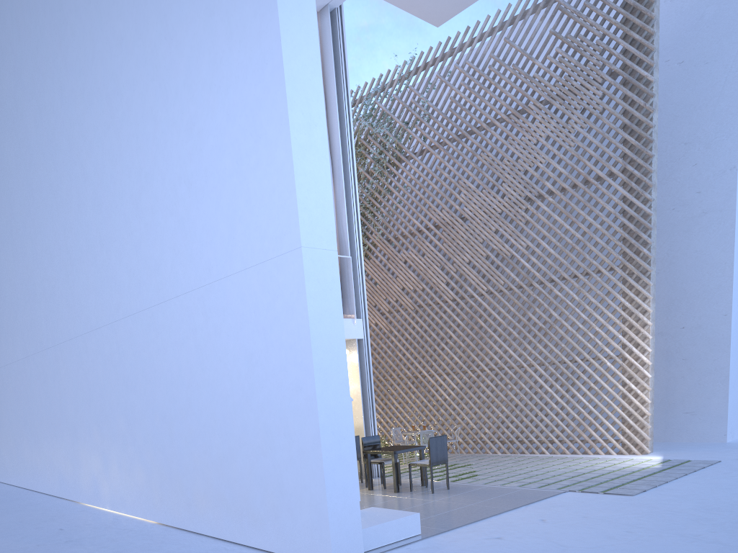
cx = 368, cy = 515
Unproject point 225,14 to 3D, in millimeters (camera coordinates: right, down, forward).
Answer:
(-602, -2107, 2497)

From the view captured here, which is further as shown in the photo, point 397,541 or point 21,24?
point 21,24

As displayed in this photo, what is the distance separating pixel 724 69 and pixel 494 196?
7.10ft

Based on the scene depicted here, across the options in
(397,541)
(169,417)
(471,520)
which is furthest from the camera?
(169,417)

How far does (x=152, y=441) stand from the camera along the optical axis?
3944 mm

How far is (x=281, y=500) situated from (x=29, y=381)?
4.36 meters

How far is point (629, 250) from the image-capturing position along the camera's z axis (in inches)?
204

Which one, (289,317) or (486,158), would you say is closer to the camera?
(289,317)

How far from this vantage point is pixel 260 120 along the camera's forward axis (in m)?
2.47

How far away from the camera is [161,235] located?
129 inches

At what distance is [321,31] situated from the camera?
4697 mm

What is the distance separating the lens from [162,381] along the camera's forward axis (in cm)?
365

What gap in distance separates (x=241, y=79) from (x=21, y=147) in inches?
129

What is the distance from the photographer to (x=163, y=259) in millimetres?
3326

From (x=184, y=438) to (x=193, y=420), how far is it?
18 centimetres

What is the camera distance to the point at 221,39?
8.37 ft

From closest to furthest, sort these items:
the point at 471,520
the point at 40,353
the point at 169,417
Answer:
the point at 471,520 → the point at 169,417 → the point at 40,353

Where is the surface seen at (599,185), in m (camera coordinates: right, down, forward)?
(2.04, -2.90, 5.23)

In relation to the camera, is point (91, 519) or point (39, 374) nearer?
point (91, 519)

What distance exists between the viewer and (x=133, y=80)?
3.18 meters

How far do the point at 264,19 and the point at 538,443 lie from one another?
4.52 meters

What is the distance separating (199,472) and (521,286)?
410cm

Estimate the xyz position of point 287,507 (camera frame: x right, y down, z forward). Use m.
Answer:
(-0.40, -0.04, 2.89)
